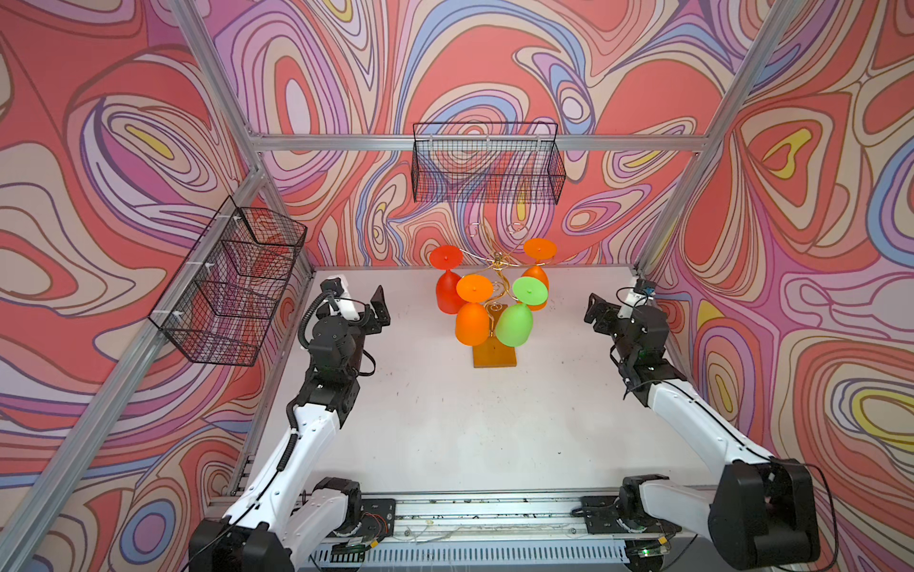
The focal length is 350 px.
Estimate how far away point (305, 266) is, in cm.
123.3
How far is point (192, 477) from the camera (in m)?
0.718
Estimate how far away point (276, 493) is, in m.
0.429
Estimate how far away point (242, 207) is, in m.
0.831
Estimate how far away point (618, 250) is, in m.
1.251
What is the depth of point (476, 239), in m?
1.204
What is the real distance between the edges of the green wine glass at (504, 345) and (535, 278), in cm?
18.5
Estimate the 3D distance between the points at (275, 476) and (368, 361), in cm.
28.9
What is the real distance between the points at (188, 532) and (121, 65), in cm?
86.3
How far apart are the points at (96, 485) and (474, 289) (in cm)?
68.3
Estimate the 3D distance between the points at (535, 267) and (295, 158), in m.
0.722
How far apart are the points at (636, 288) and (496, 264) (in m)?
0.300
